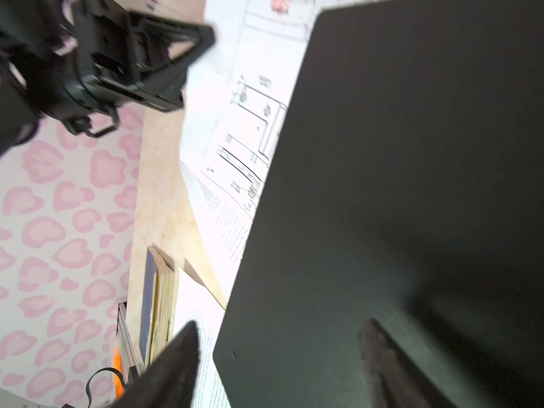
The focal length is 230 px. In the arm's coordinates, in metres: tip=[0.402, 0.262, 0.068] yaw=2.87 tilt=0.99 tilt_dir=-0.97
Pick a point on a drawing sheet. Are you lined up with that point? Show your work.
Drawing sheet: at (242, 79)
Going straight down, the gripper lands at: (349, 303)
Gap right in the picture ≈ -0.109 m
Gap up in the picture ≈ 0.173 m
Picture right, in the arm's axes = (cos(yaw), sin(yaw)) = (cos(2.87), sin(2.87)) = (-0.963, 0.268)
Picture up, in the arm's axes = (-sin(yaw), cos(yaw)) = (-0.268, -0.963)
Move = gap right * picture right + gap up * picture up = -0.109 * (-0.963, 0.268) + 0.173 * (-0.268, -0.963) = (0.059, -0.196) m
Target = tip + move = (0.402, 0.262) + (0.059, -0.196) = (0.461, 0.066) m
Length of the move = sqrt(0.059^2 + (-0.196)^2) = 0.205 m
Lined up (within 0.02 m)? 0.205 >= 0.02, so no
